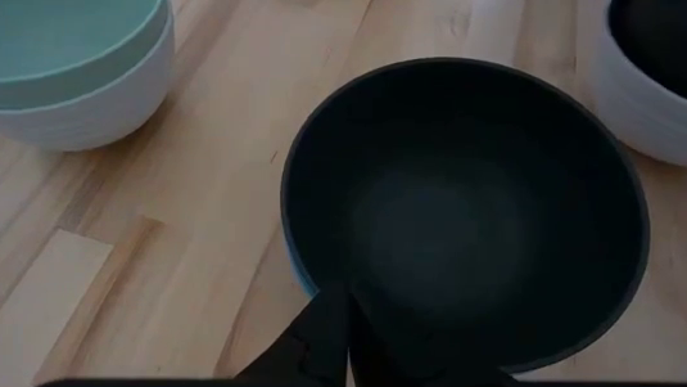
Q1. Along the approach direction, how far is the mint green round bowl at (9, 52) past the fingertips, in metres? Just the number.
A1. 0.211

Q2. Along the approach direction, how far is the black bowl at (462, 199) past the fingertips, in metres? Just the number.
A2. 0.117

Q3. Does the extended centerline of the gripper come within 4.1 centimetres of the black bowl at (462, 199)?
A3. No

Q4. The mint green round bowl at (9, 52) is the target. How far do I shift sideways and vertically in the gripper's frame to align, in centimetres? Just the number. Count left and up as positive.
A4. [22.0, 7.5]

